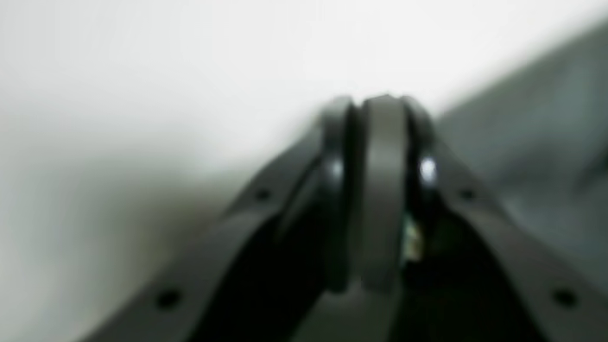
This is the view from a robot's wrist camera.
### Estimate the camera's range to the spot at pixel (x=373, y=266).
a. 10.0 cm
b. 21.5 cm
a

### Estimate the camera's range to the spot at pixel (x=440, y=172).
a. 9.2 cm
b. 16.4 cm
a

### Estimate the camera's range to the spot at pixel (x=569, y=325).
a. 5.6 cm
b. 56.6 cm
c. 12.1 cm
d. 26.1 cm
a

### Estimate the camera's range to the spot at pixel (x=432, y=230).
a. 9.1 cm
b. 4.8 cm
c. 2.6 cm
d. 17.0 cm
a

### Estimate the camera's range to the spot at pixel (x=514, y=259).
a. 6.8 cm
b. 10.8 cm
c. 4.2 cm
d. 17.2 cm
a

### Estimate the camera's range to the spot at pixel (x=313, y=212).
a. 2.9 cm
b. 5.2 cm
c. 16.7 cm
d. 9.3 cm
d

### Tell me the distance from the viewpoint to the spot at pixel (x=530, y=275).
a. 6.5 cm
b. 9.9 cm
a

